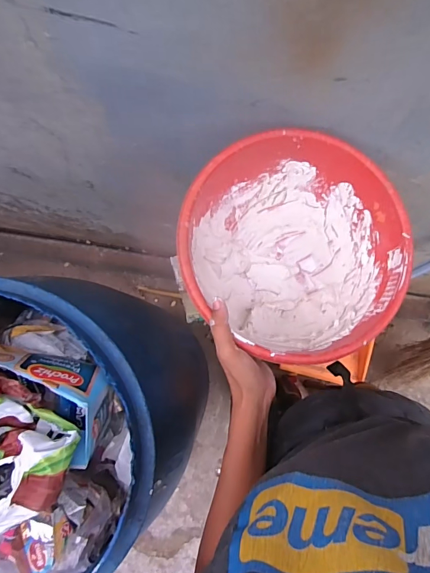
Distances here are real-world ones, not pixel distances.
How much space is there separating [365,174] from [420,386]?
106.7 centimetres

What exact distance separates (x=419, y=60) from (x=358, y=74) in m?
0.051

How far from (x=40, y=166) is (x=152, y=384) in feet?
1.504

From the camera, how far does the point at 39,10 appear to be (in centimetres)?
36.1

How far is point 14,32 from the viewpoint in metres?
0.393

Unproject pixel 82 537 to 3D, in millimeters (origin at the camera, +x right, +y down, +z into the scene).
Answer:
(-136, 259, 380)

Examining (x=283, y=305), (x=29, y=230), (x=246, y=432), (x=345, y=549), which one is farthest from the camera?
(x=29, y=230)

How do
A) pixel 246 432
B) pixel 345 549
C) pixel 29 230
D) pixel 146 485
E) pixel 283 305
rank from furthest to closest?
pixel 29 230 → pixel 283 305 → pixel 146 485 → pixel 246 432 → pixel 345 549

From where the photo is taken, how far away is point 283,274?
499 mm

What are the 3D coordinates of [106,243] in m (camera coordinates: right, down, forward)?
(-0.359, -0.139, 1.283)

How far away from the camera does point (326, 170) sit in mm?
480

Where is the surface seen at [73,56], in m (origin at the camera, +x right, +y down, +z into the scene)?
(-0.146, -0.237, 0.414)

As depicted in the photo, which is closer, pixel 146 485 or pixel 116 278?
pixel 146 485

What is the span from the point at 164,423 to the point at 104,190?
491mm

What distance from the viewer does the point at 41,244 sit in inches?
51.34

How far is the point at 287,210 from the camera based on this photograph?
1.702ft

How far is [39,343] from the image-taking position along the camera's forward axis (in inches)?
19.26

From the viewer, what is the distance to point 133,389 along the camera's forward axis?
0.445 meters

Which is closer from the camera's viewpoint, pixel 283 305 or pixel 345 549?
pixel 345 549

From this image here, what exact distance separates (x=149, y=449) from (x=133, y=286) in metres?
0.922

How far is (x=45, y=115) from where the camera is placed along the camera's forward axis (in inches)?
21.32

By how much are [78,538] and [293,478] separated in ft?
0.848

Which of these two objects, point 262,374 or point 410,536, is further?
point 262,374
